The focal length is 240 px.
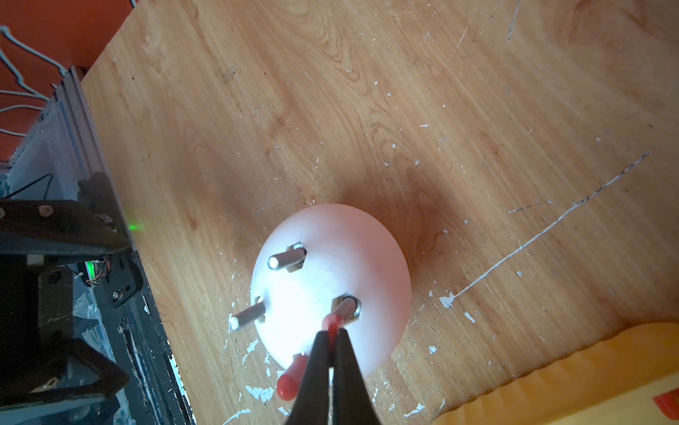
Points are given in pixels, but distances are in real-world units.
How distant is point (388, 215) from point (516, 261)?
0.362ft

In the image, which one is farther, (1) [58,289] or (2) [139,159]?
(2) [139,159]

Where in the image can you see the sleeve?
(330, 322)

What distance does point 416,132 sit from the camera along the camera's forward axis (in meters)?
0.23

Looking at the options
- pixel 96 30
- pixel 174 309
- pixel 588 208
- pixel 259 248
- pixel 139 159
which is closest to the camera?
pixel 588 208

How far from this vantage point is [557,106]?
0.19m

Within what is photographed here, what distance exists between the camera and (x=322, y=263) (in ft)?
0.44

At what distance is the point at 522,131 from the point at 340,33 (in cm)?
20.0

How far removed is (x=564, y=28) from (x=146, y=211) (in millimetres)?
516

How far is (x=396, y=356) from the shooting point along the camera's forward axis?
0.23 m

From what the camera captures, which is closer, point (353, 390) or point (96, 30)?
point (353, 390)

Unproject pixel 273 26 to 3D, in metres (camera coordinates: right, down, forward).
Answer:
(-0.072, -0.206, 0.290)

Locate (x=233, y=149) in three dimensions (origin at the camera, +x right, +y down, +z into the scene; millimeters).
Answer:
(-126, -68, 304)

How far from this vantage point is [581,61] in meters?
0.19

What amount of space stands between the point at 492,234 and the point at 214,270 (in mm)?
312

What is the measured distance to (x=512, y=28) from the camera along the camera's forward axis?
20.4 cm

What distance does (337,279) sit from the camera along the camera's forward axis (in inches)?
5.11

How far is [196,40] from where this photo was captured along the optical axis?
33.5 centimetres
